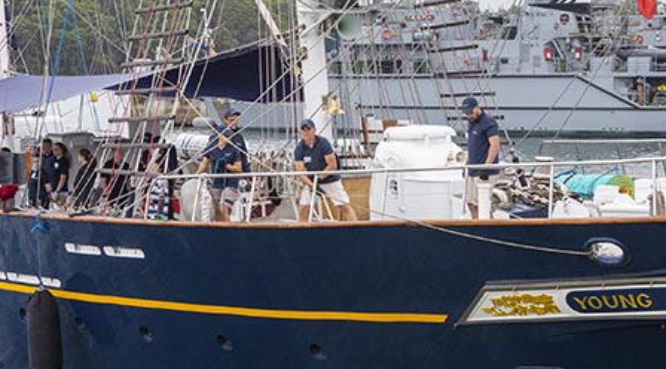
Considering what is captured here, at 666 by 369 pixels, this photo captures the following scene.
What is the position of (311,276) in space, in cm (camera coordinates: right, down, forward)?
(-21, 88, 1233)

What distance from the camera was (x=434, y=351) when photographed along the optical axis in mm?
11982

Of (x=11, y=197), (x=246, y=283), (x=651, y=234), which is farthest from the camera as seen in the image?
(x=11, y=197)

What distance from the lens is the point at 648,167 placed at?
1026 inches

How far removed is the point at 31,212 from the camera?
15.5 meters

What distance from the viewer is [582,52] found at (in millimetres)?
76563

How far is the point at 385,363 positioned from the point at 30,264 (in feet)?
17.2

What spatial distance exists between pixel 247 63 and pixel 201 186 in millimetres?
4018

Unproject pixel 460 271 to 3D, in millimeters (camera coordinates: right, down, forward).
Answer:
(1158, 793, 11583)

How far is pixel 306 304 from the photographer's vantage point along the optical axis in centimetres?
1247

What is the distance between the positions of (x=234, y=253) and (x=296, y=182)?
4.55 feet

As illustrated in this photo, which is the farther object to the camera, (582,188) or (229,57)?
(229,57)

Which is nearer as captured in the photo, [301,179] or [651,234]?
[651,234]

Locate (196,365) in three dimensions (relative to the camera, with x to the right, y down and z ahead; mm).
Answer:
(-1449, 1930, 13769)

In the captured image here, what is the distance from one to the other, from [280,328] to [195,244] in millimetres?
1237

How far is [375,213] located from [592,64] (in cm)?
6658

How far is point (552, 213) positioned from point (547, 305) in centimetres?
98

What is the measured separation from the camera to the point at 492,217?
1231 centimetres

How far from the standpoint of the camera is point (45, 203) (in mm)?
16103

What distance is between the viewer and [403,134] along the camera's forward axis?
44.8 ft

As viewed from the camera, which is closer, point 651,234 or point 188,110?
point 651,234

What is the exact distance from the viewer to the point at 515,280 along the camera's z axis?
1134cm

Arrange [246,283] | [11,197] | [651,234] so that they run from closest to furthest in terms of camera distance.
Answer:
[651,234] → [246,283] → [11,197]
